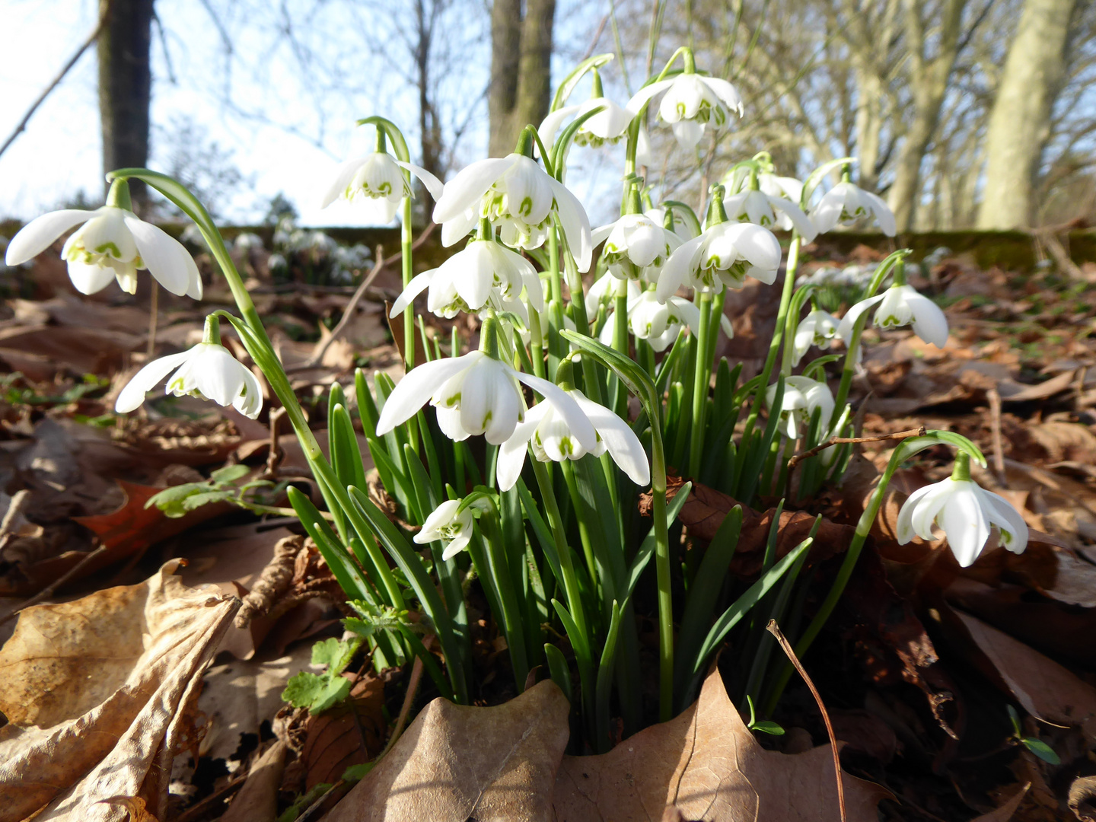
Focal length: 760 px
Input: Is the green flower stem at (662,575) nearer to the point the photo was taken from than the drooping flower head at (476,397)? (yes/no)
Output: no
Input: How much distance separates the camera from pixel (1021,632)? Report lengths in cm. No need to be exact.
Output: 19 cm
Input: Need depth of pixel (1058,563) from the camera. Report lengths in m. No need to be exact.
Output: 0.18 m
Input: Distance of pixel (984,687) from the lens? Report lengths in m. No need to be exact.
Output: 0.18 m
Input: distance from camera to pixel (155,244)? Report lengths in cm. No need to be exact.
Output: 14 cm
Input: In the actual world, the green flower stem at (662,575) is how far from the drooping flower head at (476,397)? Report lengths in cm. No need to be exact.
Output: 5 cm
